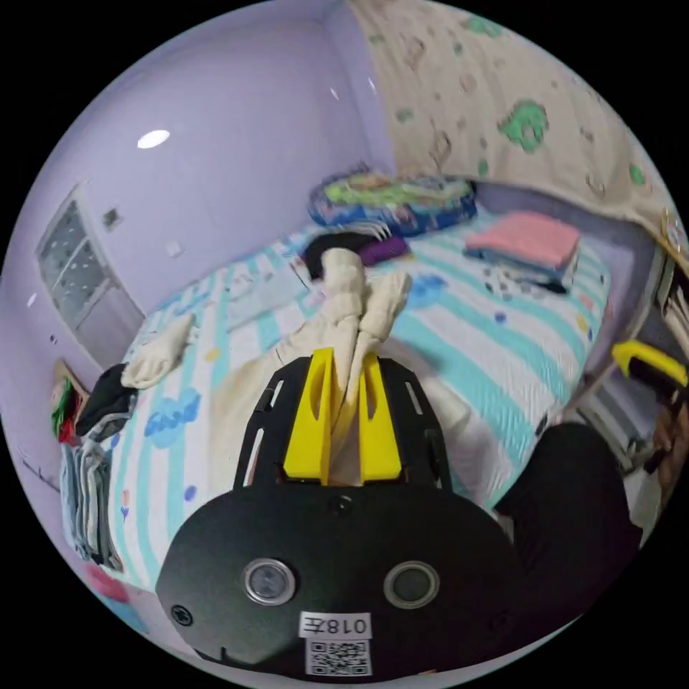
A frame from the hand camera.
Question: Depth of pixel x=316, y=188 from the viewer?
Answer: 1.43 m

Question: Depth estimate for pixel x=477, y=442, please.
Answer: 0.25 m

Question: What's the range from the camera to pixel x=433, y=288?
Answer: 0.59 m

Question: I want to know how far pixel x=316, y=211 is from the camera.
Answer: 1.40 m

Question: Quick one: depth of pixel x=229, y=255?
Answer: 1.48 m

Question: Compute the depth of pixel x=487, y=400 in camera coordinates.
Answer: 0.29 m

